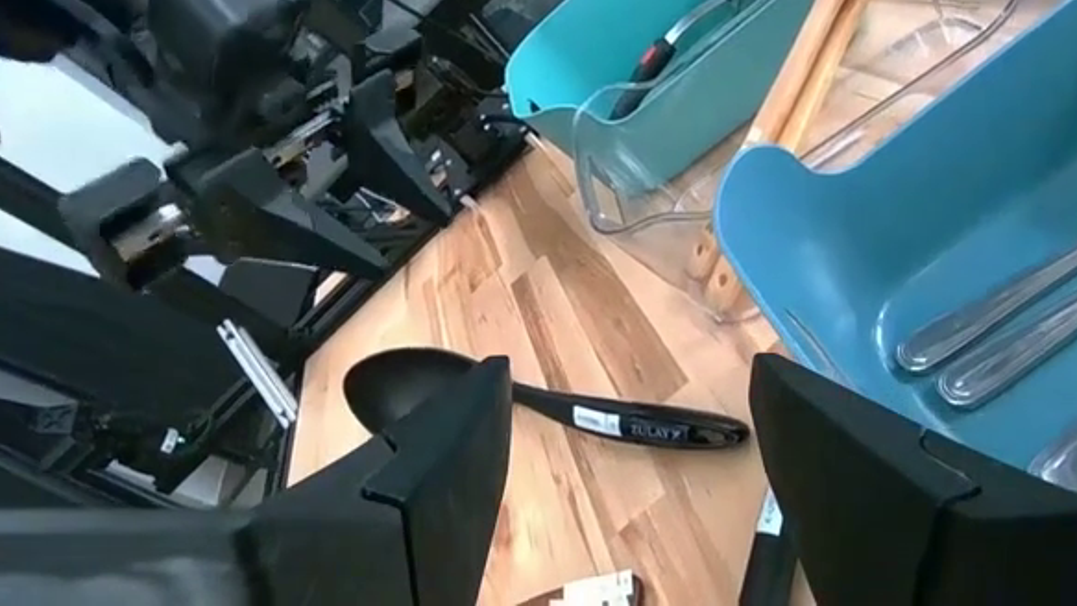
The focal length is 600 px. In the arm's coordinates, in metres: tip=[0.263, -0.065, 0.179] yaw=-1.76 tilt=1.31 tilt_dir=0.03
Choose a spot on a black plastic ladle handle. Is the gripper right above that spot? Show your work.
Black plastic ladle handle: pixel (617, 425)
Spot straight below the gripper: below the image
Offset right in the image ≈ -0.120 m
Offset up in the image ≈ 0.131 m
Image right, in the arm's axes = (cos(yaw), sin(yaw)) = (cos(-1.76), sin(-1.76)) = (-0.188, -0.982)
Image up, in the arm's axes = (-sin(yaw), cos(yaw)) = (0.982, -0.188)
Move = offset right × image right + offset up × image up = -0.120 × (-0.188, -0.982) + 0.131 × (0.982, -0.188) = (0.151, 0.093) m
Target = tip + move = (0.263, -0.065) + (0.151, 0.093) = (0.414, 0.028) m
Distance to move = √(0.151² + 0.093²) = 0.177 m
Lined up (within 0.02 m)? 0.177 ≥ 0.02, so no
